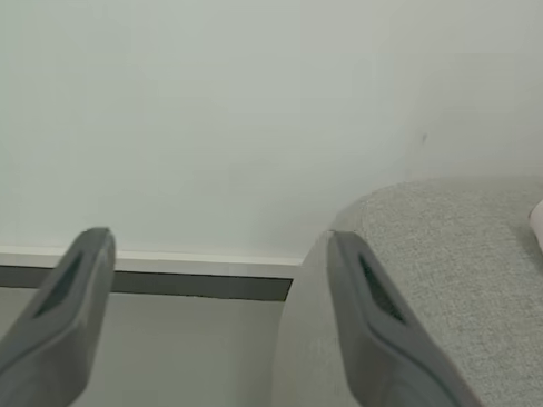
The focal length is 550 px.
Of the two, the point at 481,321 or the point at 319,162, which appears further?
the point at 319,162

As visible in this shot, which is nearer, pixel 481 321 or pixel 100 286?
pixel 100 286

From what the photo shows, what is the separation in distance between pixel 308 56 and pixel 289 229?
223mm

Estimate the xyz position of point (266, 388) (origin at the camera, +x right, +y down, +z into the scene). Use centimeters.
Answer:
(-0.7, 21.7, 63.6)

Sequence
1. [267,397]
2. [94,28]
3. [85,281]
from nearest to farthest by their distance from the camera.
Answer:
1. [85,281]
2. [94,28]
3. [267,397]

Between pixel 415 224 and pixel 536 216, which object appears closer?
pixel 536 216

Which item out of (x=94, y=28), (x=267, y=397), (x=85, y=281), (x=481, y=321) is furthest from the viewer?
(x=267, y=397)

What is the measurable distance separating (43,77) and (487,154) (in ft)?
1.652

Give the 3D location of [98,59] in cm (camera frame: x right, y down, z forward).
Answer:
(-18.3, -15.3, 56.5)

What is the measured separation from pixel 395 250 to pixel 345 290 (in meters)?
0.239

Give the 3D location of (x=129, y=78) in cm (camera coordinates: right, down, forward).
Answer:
(-15.3, -13.5, 57.8)

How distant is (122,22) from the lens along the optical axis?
1.792ft

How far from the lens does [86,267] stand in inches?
3.69

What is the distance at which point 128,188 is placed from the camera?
65.3cm

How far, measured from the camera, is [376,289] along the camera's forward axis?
9.5 cm

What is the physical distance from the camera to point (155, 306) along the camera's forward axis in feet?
2.380

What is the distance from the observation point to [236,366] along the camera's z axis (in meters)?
0.656

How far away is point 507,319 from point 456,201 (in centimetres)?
10.7

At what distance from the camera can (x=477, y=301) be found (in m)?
0.277

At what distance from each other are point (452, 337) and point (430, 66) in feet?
1.273

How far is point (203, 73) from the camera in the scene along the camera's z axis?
0.578m

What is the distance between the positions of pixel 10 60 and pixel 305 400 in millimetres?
469

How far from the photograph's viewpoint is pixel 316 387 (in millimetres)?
308
